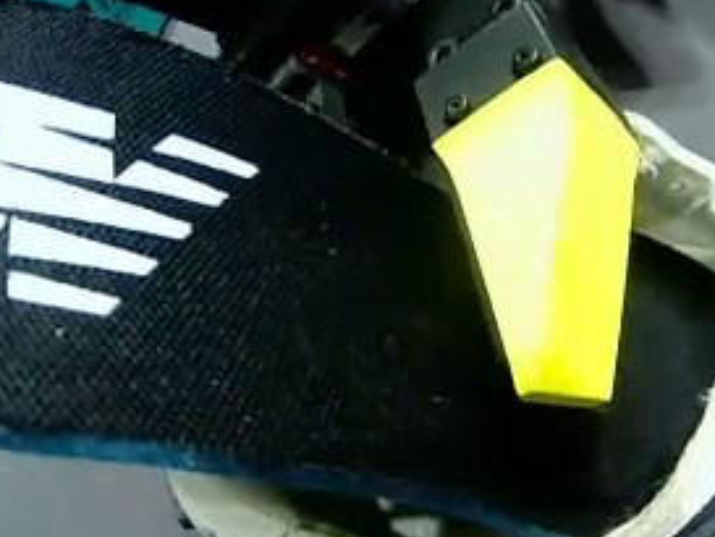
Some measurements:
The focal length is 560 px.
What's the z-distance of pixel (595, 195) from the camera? about 7 centimeters
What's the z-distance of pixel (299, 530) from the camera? about 10 centimeters
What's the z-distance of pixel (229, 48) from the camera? about 13 centimeters
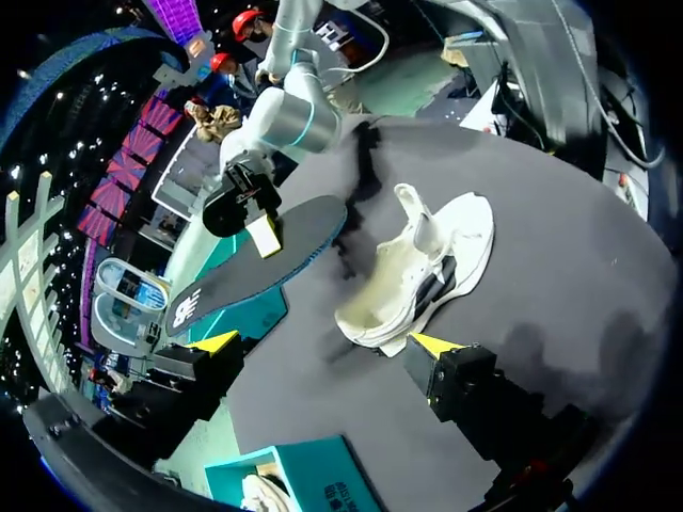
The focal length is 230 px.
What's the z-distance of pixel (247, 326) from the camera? about 50 centimeters
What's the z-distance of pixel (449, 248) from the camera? about 26 centimeters
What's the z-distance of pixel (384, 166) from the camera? about 54 centimeters
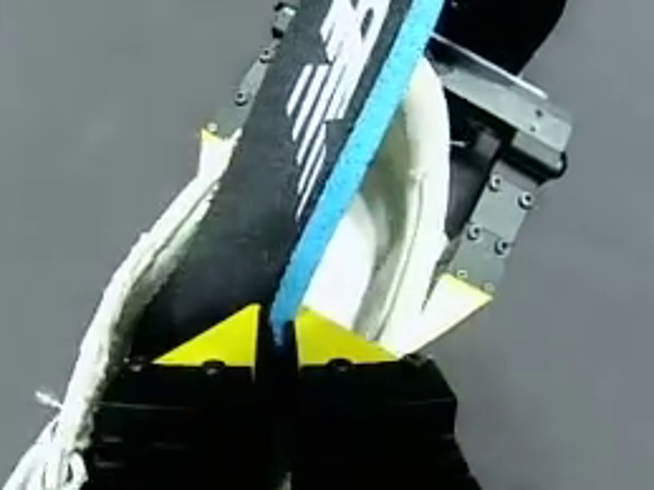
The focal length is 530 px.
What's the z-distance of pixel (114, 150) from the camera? about 25 centimeters
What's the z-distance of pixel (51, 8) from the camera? about 27 centimeters
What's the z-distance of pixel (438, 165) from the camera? about 14 centimeters
